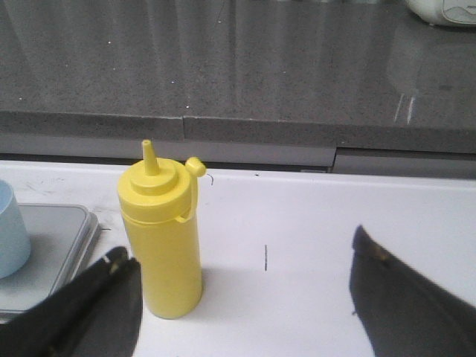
[request] Which way should I jog the tool to line it up with the bottle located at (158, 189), left or right?
[reply] In this image, the bottle sits on the gripper's left.
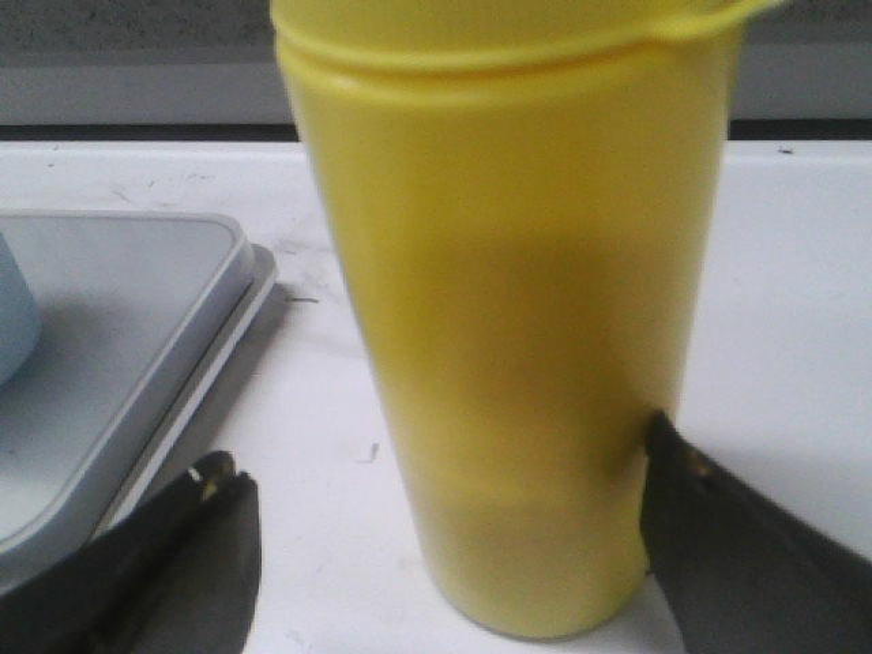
[request] Which way should I jog the tool to line it up with the scale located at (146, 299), left or right?
[reply] In this image, the scale sits on the gripper's left.
